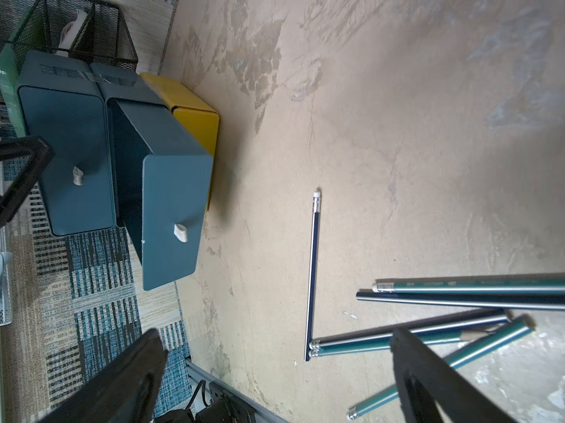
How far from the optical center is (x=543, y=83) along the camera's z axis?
124 mm

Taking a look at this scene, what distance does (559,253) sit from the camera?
0.128 metres

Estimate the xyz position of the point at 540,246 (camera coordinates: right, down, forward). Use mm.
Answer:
(140, 18, 132)

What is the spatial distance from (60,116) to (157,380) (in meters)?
0.315

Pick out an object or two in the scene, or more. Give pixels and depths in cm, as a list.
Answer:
- yellow drawer (195, 110): 35.0 cm

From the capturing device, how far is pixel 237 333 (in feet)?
1.433

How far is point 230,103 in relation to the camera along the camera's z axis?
35.6 centimetres

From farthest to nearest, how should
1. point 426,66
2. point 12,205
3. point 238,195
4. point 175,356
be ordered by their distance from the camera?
1. point 175,356
2. point 238,195
3. point 12,205
4. point 426,66

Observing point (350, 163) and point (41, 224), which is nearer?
point (350, 163)

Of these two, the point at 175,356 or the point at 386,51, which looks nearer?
the point at 386,51

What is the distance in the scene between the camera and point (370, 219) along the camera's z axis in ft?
0.677

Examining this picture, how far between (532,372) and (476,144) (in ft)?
0.418

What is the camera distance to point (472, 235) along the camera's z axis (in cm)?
15.4

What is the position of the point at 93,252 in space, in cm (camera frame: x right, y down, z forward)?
(-55.1, 11.0, 68.1)

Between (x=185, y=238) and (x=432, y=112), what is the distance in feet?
0.876

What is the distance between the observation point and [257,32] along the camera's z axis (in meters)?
0.290

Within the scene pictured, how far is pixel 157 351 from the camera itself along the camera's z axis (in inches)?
3.58

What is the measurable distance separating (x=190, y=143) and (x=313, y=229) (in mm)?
166
